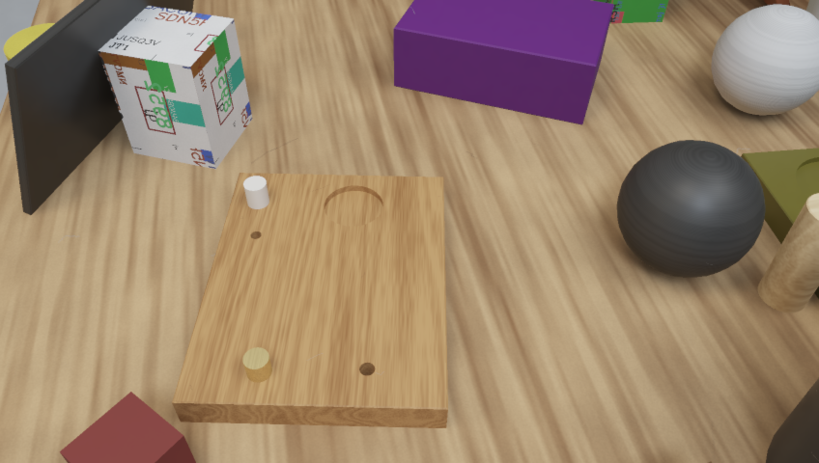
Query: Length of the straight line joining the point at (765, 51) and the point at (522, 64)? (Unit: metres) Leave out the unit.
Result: 0.119
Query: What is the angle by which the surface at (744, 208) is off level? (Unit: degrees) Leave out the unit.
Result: 50
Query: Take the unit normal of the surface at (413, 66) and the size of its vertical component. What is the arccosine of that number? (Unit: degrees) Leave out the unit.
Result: 90
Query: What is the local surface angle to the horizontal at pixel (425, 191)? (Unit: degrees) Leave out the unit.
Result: 0
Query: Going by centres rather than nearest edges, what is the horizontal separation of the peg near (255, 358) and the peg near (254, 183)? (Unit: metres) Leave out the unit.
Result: 0.089
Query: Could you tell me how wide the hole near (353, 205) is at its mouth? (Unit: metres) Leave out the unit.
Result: 0.026
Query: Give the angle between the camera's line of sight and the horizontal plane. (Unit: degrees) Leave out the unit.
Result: 46
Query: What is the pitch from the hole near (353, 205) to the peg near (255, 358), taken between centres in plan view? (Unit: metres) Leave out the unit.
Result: 0.091
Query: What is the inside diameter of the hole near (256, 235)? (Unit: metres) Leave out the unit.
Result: 0.005
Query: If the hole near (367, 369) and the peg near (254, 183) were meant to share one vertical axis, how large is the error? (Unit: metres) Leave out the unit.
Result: 0.101
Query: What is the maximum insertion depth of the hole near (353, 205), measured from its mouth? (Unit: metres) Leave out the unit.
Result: 0.003
